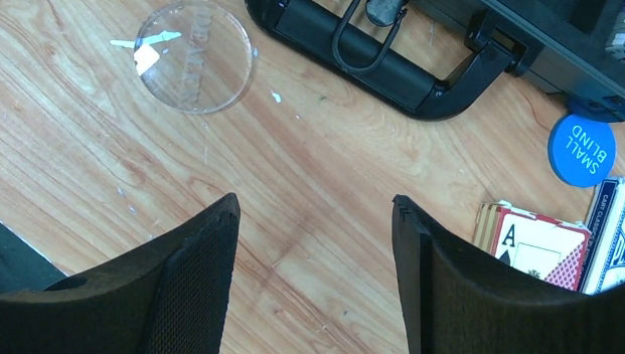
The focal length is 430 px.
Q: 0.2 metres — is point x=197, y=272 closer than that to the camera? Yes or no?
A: Yes
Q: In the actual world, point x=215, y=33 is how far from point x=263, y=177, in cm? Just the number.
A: 7.9
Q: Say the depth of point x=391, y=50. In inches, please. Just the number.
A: 8.8
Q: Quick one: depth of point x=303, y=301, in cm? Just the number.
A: 24.5
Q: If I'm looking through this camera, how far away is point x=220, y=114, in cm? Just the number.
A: 23.0
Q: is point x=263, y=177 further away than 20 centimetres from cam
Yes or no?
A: Yes
